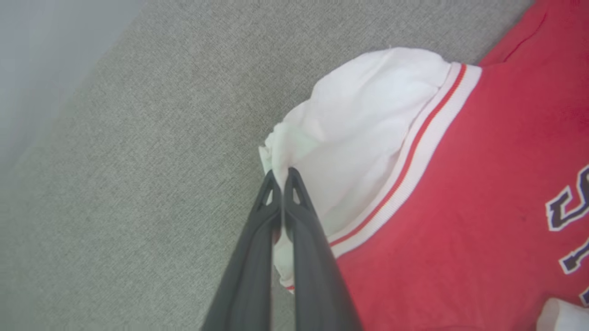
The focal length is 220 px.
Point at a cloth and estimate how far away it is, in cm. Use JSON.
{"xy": [336, 139], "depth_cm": 13.5}
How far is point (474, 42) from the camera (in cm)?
13.8
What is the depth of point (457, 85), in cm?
13.5
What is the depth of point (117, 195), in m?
0.155
